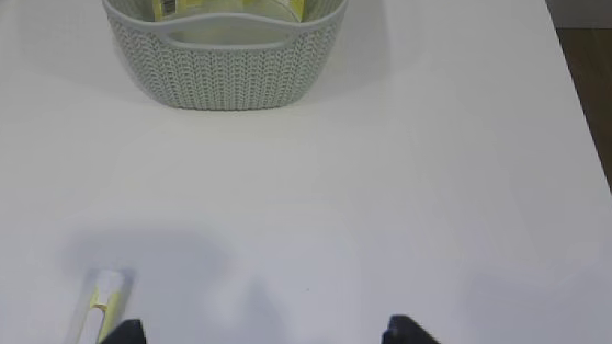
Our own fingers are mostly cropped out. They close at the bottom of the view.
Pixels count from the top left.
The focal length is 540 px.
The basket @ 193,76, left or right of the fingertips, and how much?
left: 1.5 in
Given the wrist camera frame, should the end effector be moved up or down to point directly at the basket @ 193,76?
up
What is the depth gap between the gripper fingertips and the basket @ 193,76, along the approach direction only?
9.8 in
